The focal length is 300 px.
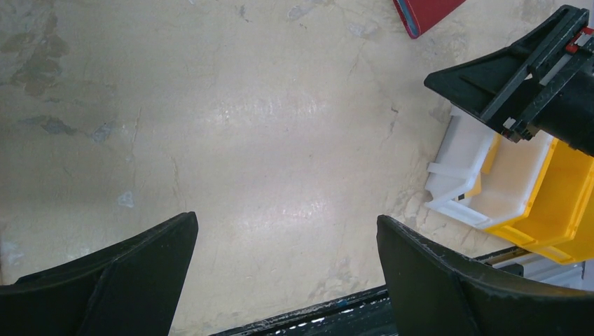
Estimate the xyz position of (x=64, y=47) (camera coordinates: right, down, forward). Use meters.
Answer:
(-0.218, -0.113, 0.273)

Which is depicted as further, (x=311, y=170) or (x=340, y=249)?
(x=340, y=249)

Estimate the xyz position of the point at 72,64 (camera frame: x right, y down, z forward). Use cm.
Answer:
(-21.3, -9.9, 27.7)

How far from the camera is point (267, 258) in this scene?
0.37 meters

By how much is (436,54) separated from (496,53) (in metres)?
0.17

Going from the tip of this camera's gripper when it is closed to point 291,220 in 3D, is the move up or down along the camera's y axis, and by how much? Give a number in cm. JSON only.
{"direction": "down", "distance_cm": 3.8}

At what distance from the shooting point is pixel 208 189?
0.34 metres

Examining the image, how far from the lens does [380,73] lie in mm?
395

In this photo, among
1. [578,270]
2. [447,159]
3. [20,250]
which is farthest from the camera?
[578,270]

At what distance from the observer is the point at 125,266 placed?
8.6 centimetres

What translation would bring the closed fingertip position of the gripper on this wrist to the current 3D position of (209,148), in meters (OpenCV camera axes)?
(-0.093, -0.049, 0.183)

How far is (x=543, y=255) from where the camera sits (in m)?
0.53

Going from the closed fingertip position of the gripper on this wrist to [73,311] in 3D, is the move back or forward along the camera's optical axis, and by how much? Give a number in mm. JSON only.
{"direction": "back", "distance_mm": 81}

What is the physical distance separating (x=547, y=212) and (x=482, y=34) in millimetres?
314

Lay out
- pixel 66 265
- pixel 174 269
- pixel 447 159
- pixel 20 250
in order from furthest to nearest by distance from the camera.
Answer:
pixel 447 159, pixel 20 250, pixel 174 269, pixel 66 265

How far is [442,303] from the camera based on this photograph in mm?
81

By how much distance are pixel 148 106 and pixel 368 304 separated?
387mm

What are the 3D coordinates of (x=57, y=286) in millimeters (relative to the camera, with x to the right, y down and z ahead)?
(-52, 25, 63)

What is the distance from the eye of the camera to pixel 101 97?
0.29 metres

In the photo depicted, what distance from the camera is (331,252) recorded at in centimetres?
40.7

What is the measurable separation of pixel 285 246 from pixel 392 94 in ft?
0.81

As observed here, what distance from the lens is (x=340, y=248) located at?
16.17 inches

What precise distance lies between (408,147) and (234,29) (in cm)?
27.5

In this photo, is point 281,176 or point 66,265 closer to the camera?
point 66,265

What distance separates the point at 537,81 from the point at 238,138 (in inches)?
11.52

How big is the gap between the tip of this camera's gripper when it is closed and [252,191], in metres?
0.21

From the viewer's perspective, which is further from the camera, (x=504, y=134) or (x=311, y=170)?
(x=311, y=170)
